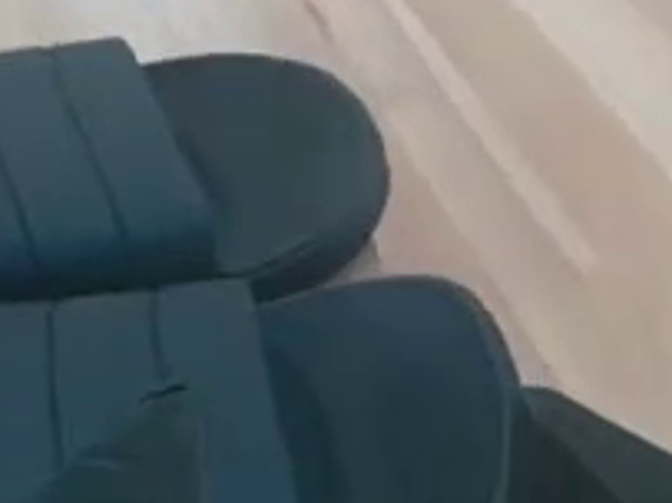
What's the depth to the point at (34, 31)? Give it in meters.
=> Its depth is about 0.397 meters.
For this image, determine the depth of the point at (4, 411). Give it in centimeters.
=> Depth: 21.3 centimeters.
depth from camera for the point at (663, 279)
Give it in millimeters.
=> I'd estimate 464 millimeters.
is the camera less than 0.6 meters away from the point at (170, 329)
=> yep
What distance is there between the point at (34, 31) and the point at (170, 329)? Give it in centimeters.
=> My estimate is 21.0 centimeters.
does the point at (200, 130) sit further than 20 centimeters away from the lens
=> yep
